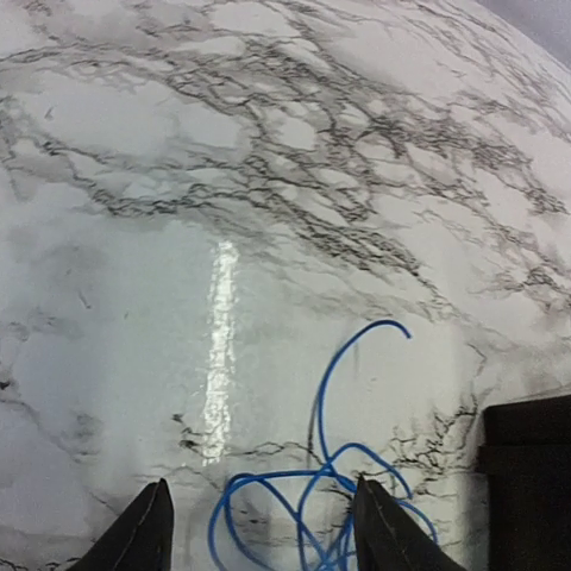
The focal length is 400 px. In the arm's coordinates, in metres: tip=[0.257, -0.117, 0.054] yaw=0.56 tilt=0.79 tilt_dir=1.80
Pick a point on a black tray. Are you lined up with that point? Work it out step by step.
Black tray: pixel (551, 489)
Where the gripper would land, going straight down: (223, 476)
Offset right in the picture ≈ 0.131 m
Offset up in the picture ≈ -0.021 m
Picture right, in the arm's axes = (cos(yaw), sin(yaw)) = (cos(0.56), sin(0.56)) = (0.847, 0.531)
Picture up, in the arm's axes = (-sin(yaw), cos(yaw)) = (-0.531, 0.847)
Move = offset right × picture right + offset up × picture up = 0.131 × (0.847, 0.531) + (-0.021) × (-0.531, 0.847) = (0.122, 0.052) m
Target = tip + move = (0.257, -0.117) + (0.122, 0.052) = (0.379, -0.065) m
Distance to move = √(0.122² + 0.052²) = 0.133 m
Lined up (within 0.02 m)? 0.133 ≥ 0.02, so no
